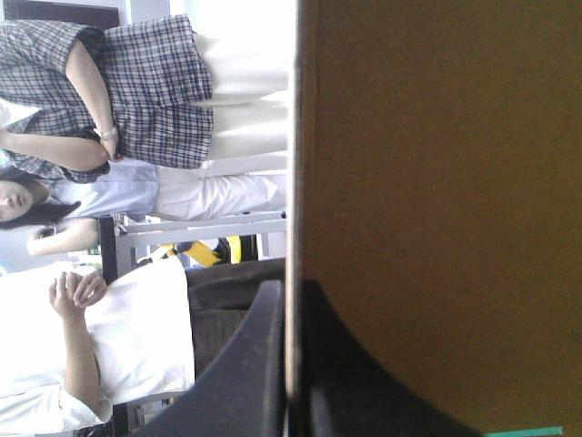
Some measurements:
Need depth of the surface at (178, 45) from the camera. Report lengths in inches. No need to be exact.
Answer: The surface at (178, 45) sits about 47 in away.
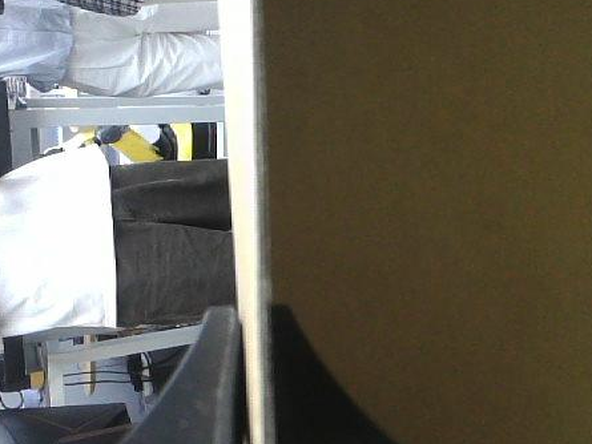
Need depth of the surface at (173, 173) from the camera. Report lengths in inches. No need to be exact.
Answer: The surface at (173, 173) sits about 53 in away.
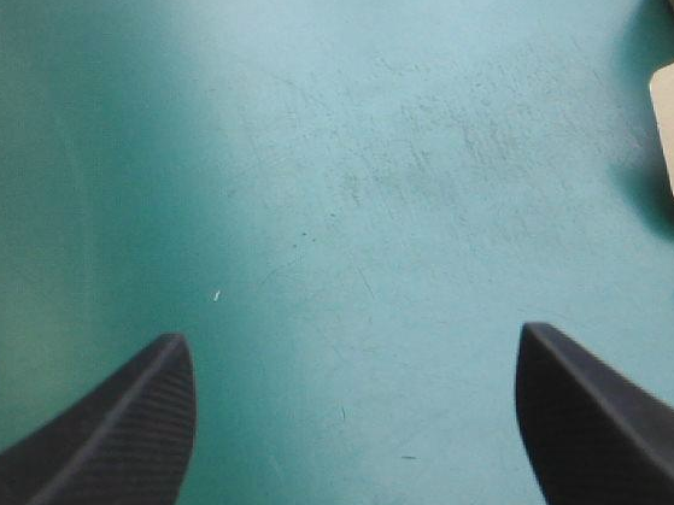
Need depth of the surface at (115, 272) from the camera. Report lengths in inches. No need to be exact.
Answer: The surface at (115, 272) sits about 19 in away.
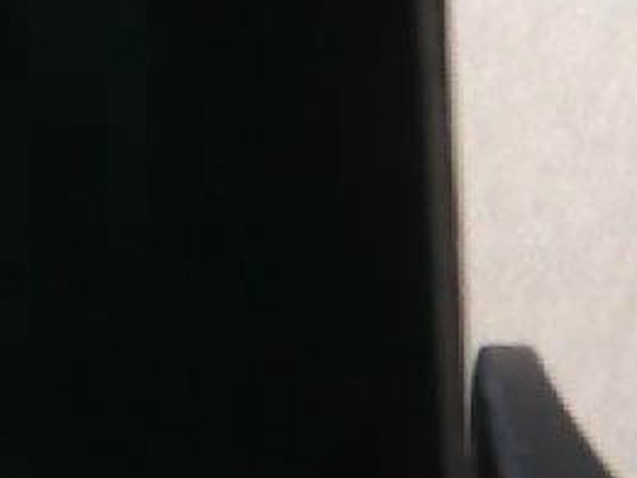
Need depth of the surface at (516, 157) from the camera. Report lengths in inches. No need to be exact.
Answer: The surface at (516, 157) sits about 7 in away.
